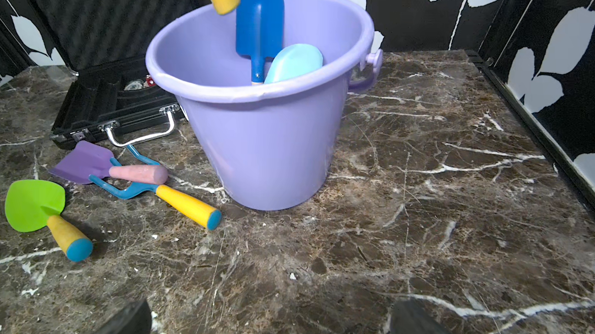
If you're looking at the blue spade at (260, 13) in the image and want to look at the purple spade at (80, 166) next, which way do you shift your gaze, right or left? left
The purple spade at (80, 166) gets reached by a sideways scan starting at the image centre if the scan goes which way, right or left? left
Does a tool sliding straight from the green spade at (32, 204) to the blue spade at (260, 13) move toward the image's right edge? yes
